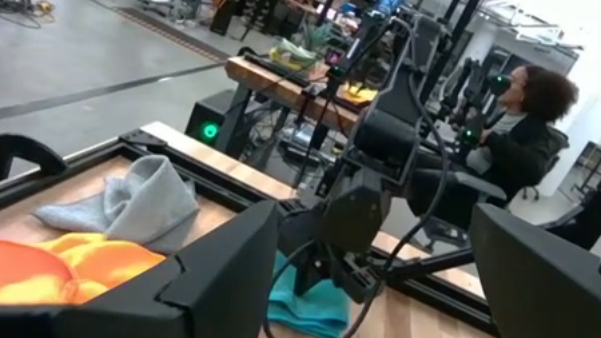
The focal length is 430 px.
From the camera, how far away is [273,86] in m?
1.746

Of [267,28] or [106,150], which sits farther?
[267,28]

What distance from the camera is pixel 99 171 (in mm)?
688

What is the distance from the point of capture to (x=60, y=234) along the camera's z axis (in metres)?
0.549

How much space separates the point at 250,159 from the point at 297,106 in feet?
3.196

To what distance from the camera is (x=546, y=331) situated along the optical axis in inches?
2.83

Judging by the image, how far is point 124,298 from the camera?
2.51 inches

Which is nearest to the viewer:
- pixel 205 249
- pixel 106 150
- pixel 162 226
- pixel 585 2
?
pixel 205 249

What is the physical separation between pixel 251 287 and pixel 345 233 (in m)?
0.380

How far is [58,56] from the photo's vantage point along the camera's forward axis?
3459 millimetres

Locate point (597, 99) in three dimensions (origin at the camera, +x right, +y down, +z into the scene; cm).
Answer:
(351.9, -81.9, 474.0)

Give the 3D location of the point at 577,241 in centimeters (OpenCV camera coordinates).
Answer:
(42.5, 11.1, 62.6)

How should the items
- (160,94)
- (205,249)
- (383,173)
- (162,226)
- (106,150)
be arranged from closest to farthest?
(205,249), (383,173), (162,226), (106,150), (160,94)

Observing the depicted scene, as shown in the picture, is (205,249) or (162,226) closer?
(205,249)

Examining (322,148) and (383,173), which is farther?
(322,148)

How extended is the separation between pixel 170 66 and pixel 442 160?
427.3 centimetres

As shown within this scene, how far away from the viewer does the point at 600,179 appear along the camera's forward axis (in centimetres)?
60.3

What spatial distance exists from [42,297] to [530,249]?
1.442 feet

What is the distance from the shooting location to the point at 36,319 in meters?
0.037

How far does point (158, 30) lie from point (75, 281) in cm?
543.6

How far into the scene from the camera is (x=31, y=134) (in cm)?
238.9

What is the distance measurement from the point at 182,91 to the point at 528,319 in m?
4.006

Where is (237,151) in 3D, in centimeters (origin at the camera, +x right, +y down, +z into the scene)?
(-31.7, -9.1, 225.1)
